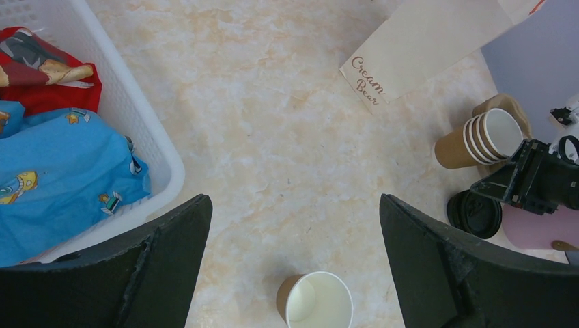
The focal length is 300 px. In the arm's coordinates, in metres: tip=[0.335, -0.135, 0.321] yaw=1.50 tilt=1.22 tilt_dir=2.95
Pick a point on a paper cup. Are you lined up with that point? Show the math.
Paper cup: pixel (314, 304)
Where the gripper would land if lowered vertically: (224, 243)
Error right in the picture ~ 0.140 m
Error up in the picture ~ -0.084 m
Picture right, in the arm's axes = (cos(yaw), sin(yaw)) = (cos(1.50), sin(1.50)) = (0.071, 0.997)
Picture up, in the arm's axes = (-sin(yaw), cos(yaw)) = (-0.997, 0.071)
Move = error right * picture right + error up * picture up = 0.140 * (0.071, 0.997) + (-0.084) * (-0.997, 0.071) = (0.094, 0.134) m
Goal = tip + move = (0.335, -0.135) + (0.094, 0.134) = (0.429, -0.001) m
Length of the move = sqrt(0.094**2 + 0.134**2) = 0.164 m
Lined up (within 0.02 m)? 0.164 >= 0.02, so no
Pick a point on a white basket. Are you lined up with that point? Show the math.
White basket: pixel (61, 20)
Where the gripper would land if lowered vertically: (224, 243)
Error right in the picture ~ -0.233 m
Error up in the picture ~ 0.261 m
Picture right, in the arm's axes = (cos(yaw), sin(yaw)) = (cos(1.50), sin(1.50)) = (0.071, 0.997)
Picture up, in the arm's axes = (-sin(yaw), cos(yaw)) = (-0.997, 0.071)
Move = error right * picture right + error up * picture up = -0.233 * (0.071, 0.997) + 0.261 * (-0.997, 0.071) = (-0.277, -0.214) m
Goal = tip + move = (0.335, -0.135) + (-0.277, -0.214) = (0.058, -0.349) m
Length of the move = sqrt((-0.277)**2 + (-0.214)**2) = 0.350 m
Lined up (within 0.02 m)? 0.350 >= 0.02, so no
